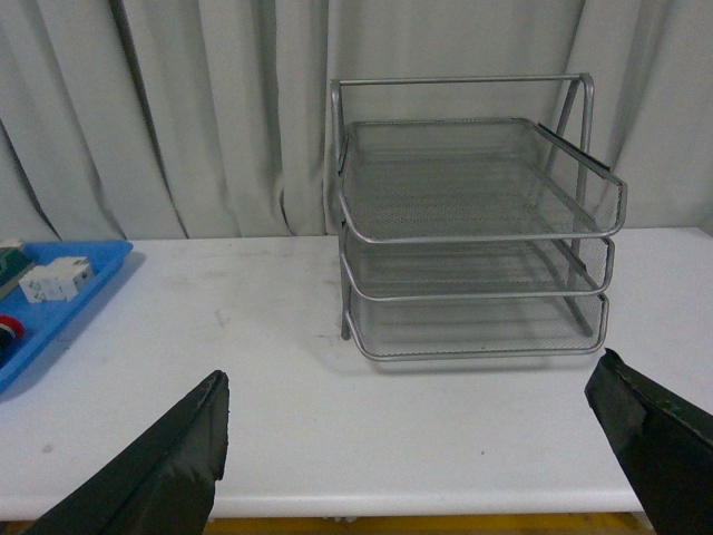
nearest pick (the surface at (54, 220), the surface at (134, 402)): surface at (134, 402)
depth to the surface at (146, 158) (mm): 657
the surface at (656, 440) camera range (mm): 81
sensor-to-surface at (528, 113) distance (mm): 665
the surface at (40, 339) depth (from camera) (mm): 501
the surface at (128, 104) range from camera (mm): 611
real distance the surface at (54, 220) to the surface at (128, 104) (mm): 256
